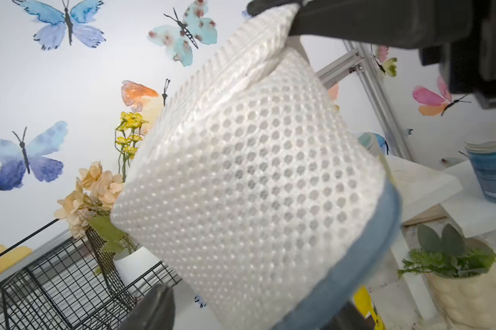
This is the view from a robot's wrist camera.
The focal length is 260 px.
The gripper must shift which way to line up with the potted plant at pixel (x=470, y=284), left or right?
Right, that's it.
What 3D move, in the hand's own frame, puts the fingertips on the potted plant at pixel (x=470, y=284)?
It's 0.297 metres right, 0.216 metres down and 0.169 metres forward.
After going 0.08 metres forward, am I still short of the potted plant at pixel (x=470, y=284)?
yes
